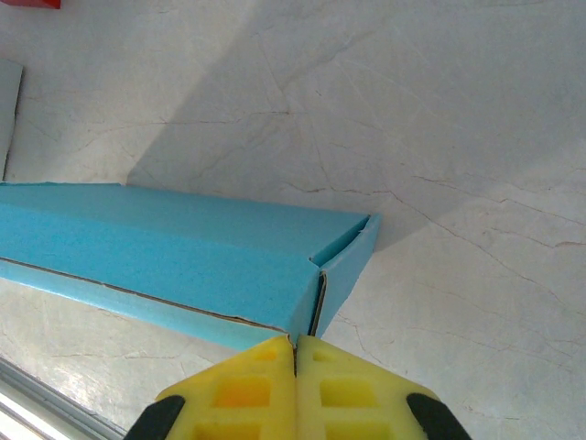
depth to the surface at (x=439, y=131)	20.4 centimetres
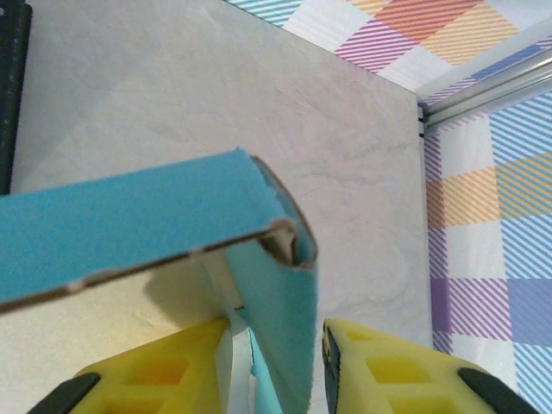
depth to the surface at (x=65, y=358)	26.5 centimetres
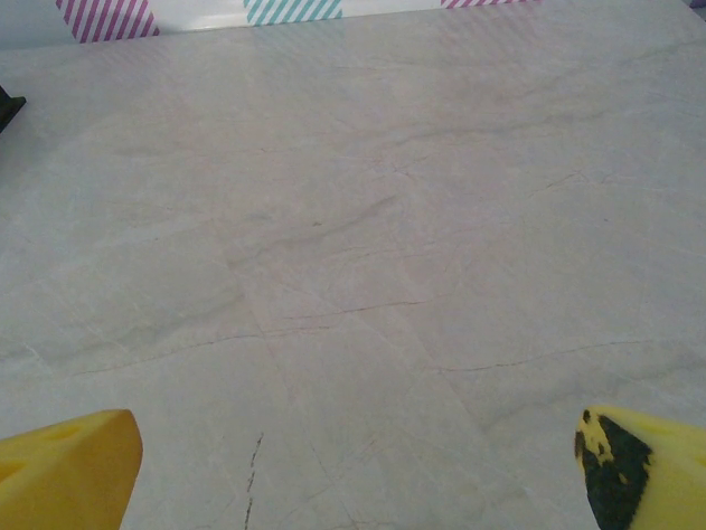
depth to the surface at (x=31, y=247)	24.2 centimetres
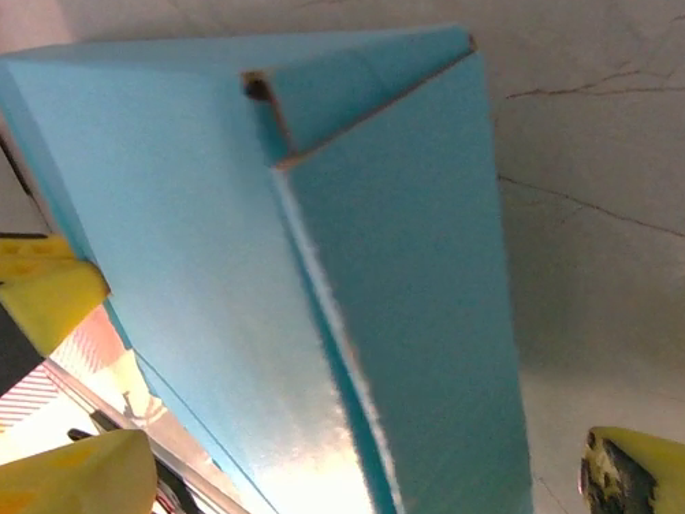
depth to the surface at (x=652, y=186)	8.4 centimetres
